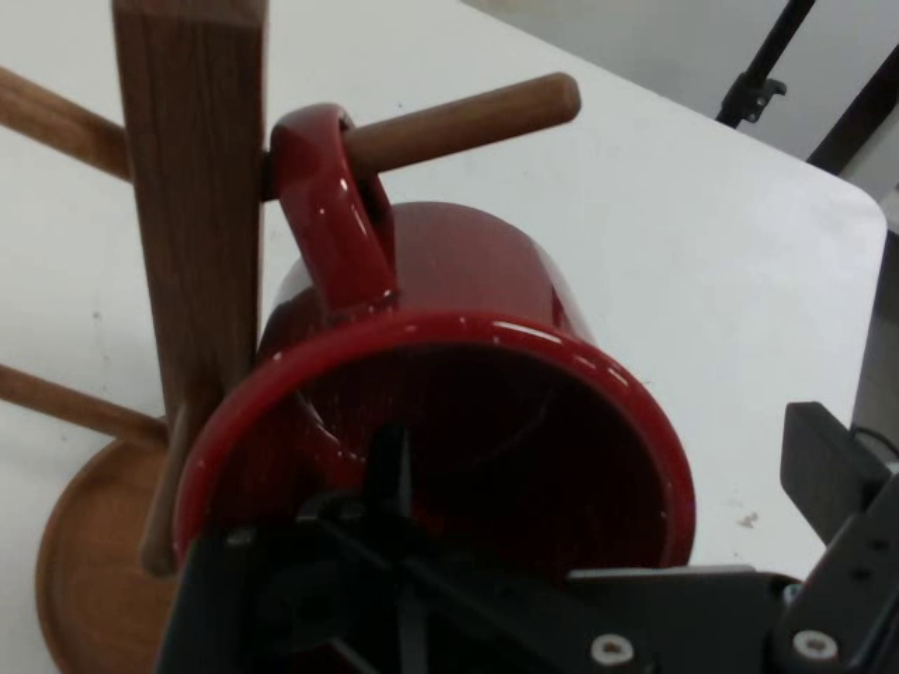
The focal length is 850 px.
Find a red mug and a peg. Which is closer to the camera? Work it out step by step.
Red mug: at (465, 406), depth ≈ 24.9 cm
Peg: at (465, 121), depth ≈ 15.1 cm
Comparison: 15.1 < 24.9
Closer: peg
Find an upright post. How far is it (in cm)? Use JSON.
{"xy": [190, 183], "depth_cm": 15.0}
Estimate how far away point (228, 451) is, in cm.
15.0
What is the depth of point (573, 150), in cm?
57.1
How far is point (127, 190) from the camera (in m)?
0.48
